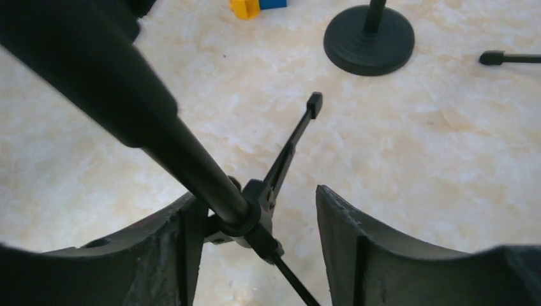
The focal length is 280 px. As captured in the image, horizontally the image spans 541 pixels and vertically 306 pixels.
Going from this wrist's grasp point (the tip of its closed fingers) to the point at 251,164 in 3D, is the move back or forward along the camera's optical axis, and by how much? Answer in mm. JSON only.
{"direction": "forward", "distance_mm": 146}

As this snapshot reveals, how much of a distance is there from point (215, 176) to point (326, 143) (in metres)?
0.212

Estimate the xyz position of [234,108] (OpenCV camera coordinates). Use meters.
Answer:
(-0.043, -0.056, 0.329)

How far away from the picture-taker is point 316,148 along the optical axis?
0.969ft

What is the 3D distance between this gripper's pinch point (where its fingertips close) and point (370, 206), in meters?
0.154

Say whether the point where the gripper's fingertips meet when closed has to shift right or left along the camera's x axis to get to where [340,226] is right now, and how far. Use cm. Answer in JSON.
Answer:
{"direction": "right", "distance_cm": 3.0}

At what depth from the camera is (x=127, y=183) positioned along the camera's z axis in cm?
30.0

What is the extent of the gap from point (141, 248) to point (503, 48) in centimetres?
43.0

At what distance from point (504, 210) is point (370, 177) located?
0.396 feet

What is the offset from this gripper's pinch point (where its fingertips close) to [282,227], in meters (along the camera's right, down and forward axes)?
(0.016, 0.049, 0.114)

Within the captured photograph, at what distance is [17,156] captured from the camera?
331 millimetres

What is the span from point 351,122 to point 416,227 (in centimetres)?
12.4

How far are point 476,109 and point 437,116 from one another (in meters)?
0.043

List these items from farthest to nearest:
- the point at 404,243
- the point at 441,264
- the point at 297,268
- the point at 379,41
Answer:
the point at 379,41, the point at 297,268, the point at 404,243, the point at 441,264

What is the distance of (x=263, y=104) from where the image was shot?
12.87 inches

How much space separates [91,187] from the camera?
11.92 inches

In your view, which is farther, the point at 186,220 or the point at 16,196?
the point at 16,196

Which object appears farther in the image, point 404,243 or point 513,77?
point 513,77

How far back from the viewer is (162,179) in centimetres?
29.8

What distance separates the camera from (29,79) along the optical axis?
386mm

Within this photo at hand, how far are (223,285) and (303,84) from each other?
0.235 meters

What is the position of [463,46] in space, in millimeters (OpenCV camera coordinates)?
(236, -132, 334)

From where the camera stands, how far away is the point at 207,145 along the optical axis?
0.310 metres

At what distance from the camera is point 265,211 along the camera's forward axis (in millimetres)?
145

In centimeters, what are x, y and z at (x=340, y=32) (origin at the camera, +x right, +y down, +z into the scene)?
(8.7, -15.2, 34.1)

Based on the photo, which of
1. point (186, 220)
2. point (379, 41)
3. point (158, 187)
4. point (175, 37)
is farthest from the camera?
point (175, 37)

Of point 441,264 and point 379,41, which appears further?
point 379,41
